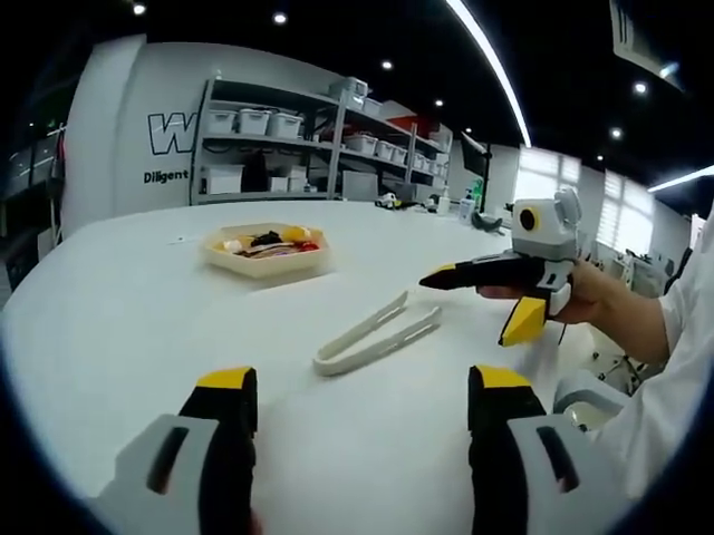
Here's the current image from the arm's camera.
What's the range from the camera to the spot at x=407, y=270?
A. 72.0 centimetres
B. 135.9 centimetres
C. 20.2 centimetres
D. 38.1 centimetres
D.
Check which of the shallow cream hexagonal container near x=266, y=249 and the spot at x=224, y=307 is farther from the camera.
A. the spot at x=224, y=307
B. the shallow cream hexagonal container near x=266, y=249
B.
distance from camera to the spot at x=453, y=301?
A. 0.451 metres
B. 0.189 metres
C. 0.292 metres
C.
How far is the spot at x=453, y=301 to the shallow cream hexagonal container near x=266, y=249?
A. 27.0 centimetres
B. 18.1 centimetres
A.
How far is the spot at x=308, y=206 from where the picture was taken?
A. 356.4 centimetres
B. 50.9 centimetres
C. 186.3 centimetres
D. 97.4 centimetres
D.
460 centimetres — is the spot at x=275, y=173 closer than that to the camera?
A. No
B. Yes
B.
